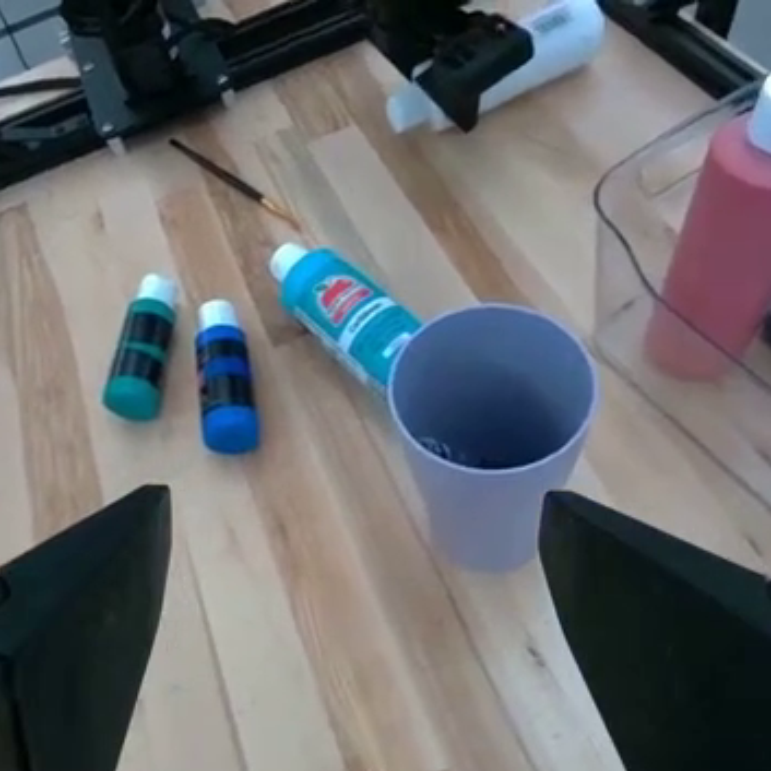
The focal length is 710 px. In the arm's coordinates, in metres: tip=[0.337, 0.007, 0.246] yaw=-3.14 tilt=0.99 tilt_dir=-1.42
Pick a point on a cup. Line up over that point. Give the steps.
Cup: pixel (492, 383)
Going straight down, the gripper lands at: (439, 762)
Error right in the picture ~ 0.043 m
Error up in the picture ~ 0.139 m
Picture right, in the arm's axes = (cos(yaw), sin(yaw)) = (cos(-3.14), sin(-3.14)) = (-1.000, -0.002)
Picture up, in the arm's axes = (-sin(yaw), cos(yaw)) = (0.002, -1.000)
Move = error right * picture right + error up * picture up = 0.043 * (-1.000, -0.002) + 0.139 * (0.002, -1.000) = (-0.043, -0.139) m
Goal = tip + move = (0.337, 0.007) + (-0.043, -0.139) = (0.294, -0.132) m
Distance to move = sqrt((-0.043)**2 + (-0.139)**2) = 0.145 m
Lined up before the move (within 0.02 m)? 0.145 >= 0.02, so no
